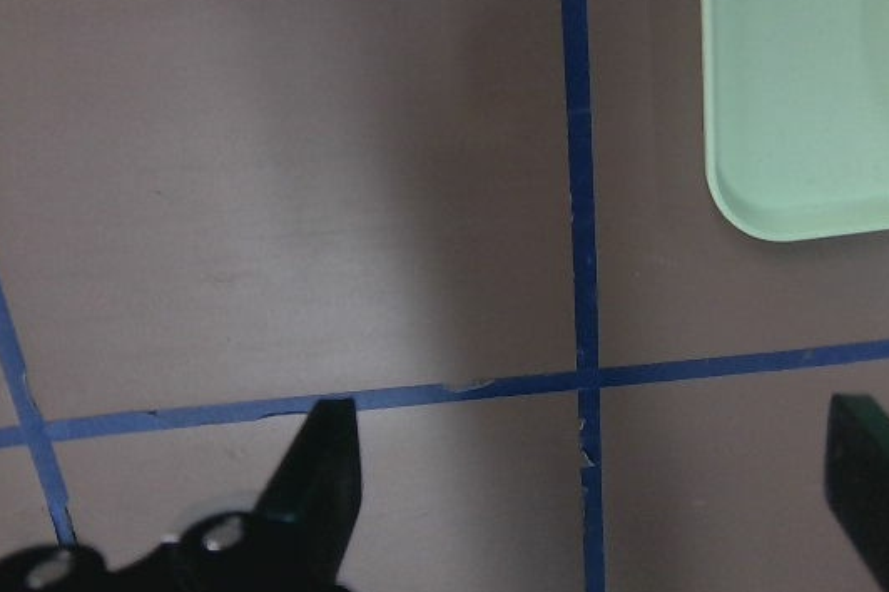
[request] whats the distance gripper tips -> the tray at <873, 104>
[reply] ~0.224 m
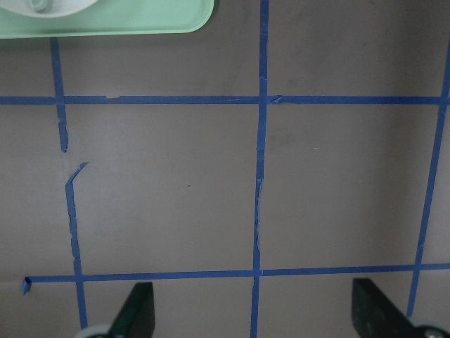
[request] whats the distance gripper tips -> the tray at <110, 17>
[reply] ~0.342 m
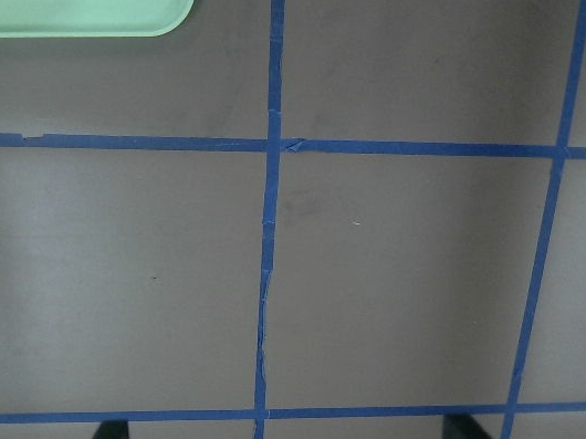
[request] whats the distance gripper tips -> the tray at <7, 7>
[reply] ~0.346 m
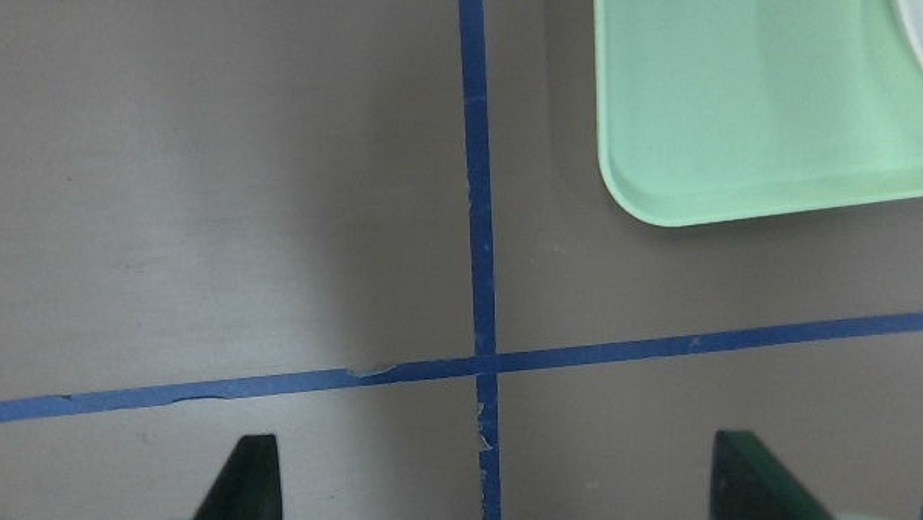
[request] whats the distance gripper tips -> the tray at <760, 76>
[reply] ~0.226 m
